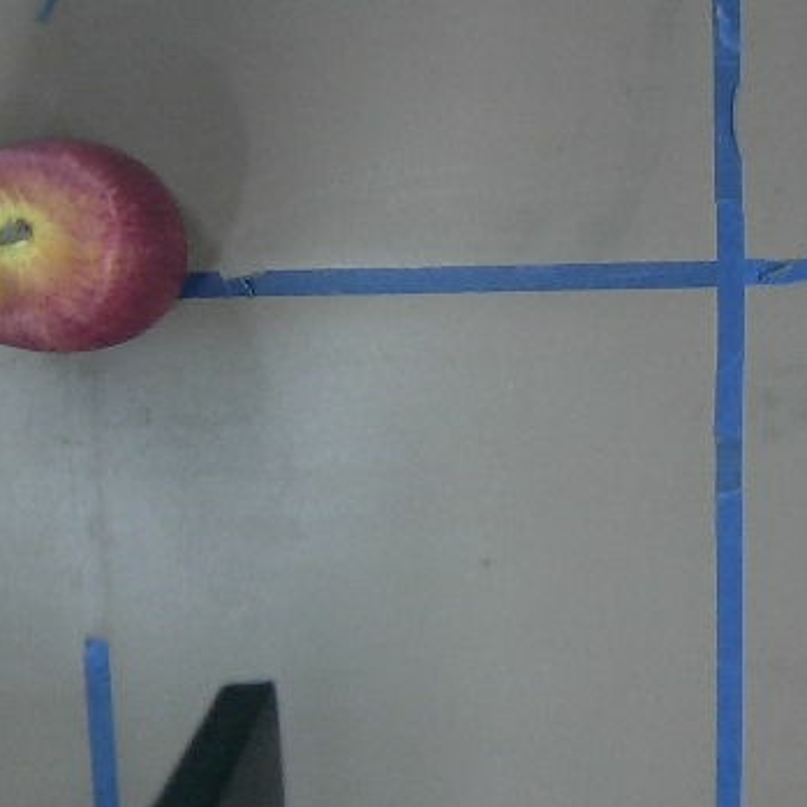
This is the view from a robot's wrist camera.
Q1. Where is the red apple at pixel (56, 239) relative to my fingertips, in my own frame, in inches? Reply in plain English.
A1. That's 6.2 inches left, 2.4 inches up and 7.2 inches forward.

